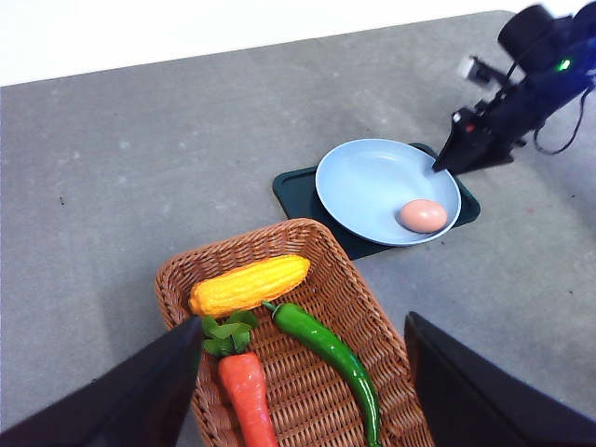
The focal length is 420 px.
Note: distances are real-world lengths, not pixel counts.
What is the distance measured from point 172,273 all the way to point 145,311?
0.237ft

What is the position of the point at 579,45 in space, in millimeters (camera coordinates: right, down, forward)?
(294, -194, 462)

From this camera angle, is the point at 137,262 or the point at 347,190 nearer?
the point at 137,262

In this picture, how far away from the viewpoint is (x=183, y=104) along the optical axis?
27.64 inches

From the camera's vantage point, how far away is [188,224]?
1.804ft

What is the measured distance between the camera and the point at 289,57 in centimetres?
82.7

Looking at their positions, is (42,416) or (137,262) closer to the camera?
(42,416)

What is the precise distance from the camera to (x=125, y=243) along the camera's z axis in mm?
523

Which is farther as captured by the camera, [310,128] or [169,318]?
[310,128]

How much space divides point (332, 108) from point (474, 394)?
695mm

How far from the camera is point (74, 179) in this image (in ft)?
1.896

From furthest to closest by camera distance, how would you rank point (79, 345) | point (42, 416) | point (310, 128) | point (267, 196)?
point (310, 128), point (267, 196), point (79, 345), point (42, 416)

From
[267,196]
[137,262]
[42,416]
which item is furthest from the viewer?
[267,196]

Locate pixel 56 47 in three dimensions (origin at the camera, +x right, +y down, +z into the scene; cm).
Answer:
(-40.3, -27.9, 67.5)

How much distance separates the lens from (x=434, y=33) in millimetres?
952

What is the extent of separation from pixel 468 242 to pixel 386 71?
0.417m

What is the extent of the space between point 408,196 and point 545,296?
216 millimetres

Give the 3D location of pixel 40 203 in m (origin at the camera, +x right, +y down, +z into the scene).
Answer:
(-0.346, -0.025, 0.547)

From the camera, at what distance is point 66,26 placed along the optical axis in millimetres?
659

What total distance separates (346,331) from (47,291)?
1.095 feet

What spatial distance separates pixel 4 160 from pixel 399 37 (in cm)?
77.1

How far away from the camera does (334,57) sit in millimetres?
844

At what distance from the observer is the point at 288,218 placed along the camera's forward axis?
1.874 feet
